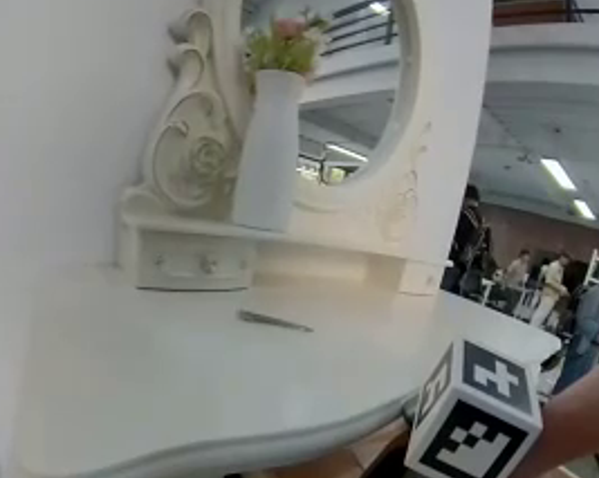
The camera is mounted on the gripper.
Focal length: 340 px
What's the range from the camera to the point at (528, 196) (inches)? A rough figure will do. Write numbers in words.
One hundred eighty-nine inches.

depth from camera for the point at (238, 436)
Measure in inches. A rough figure will do. Write numbers in words.
Seven inches.

From the viewpoint of this shot, is the point at (427, 268) under 70 inches away? (yes/no)
Yes.

How far away does the point at (70, 288) sit from the point where this was shot (inches)? A rough figure will do. Write numbers in words.
Fifteen inches.

